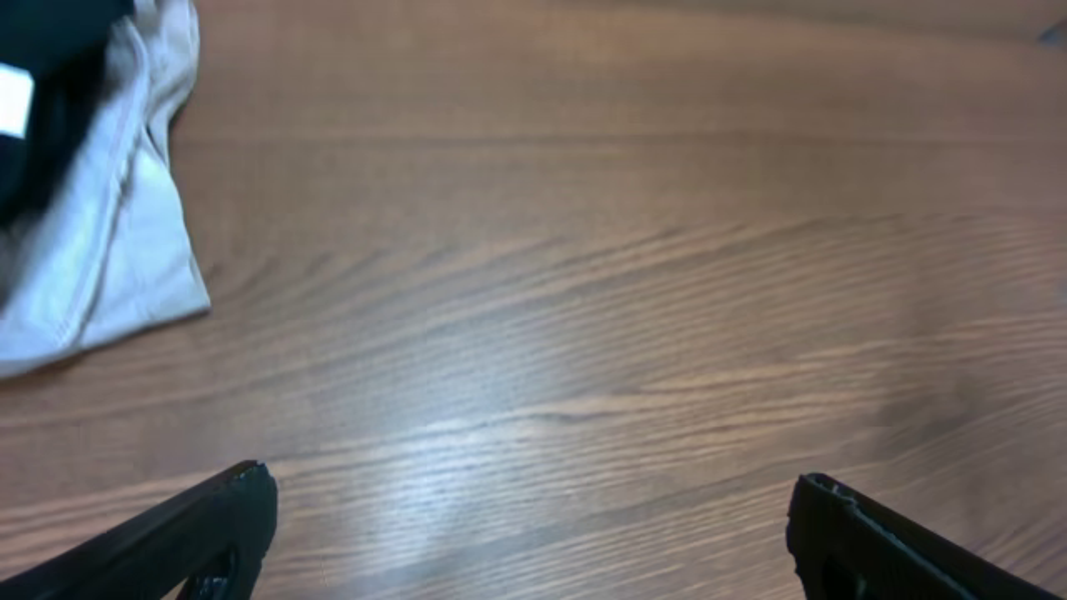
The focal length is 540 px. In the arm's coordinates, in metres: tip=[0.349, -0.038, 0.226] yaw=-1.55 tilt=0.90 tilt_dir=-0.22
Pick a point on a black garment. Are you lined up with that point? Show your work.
Black garment: pixel (54, 30)
Spot straight below the gripper: (412, 522)
Gap right in the image ≈ -0.194 m
Gap up in the image ≈ 0.207 m
Image right, in the arm's axes = (cos(yaw), sin(yaw)) = (cos(-1.55), sin(-1.55)) = (0.021, -1.000)
Image up, in the arm's axes = (-sin(yaw), cos(yaw)) = (1.000, 0.021)
Move = gap right × image right + gap up × image up = -0.194 × (0.021, -1.000) + 0.207 × (1.000, 0.021) = (0.203, 0.198) m
New position = tip + move = (0.349, -0.038) + (0.203, 0.198) = (0.552, 0.160) m
Distance to move = √(0.203² + 0.198²) = 0.284 m
Lined up (within 0.02 m)? 0.284 ≥ 0.02, so no
